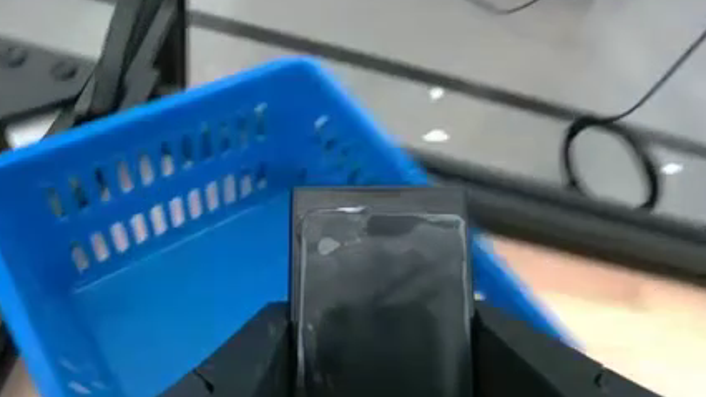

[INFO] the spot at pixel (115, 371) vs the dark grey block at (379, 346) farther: the spot at pixel (115, 371)
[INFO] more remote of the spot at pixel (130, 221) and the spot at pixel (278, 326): the spot at pixel (130, 221)
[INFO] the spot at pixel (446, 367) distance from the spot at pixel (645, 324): 17 centimeters
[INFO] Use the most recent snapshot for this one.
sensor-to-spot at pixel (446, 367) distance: 9 centimeters
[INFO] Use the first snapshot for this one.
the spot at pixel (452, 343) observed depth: 9 centimeters
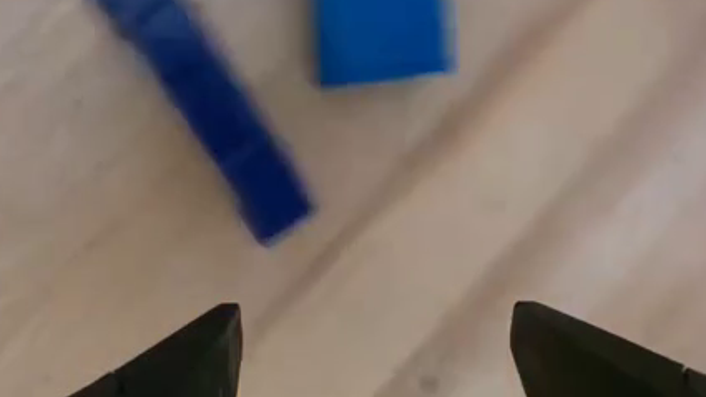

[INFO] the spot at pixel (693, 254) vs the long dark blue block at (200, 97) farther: the spot at pixel (693, 254)
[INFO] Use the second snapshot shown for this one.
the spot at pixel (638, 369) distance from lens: 7 centimeters
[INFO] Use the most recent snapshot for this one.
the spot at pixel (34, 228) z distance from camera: 13 centimeters
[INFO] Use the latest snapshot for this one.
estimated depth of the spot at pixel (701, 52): 20 centimeters
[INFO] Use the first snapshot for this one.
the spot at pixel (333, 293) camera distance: 9 centimeters
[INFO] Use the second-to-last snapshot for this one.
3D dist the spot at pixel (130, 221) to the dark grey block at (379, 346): 12 centimeters
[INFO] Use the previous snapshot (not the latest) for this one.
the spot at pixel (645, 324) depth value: 22 centimeters
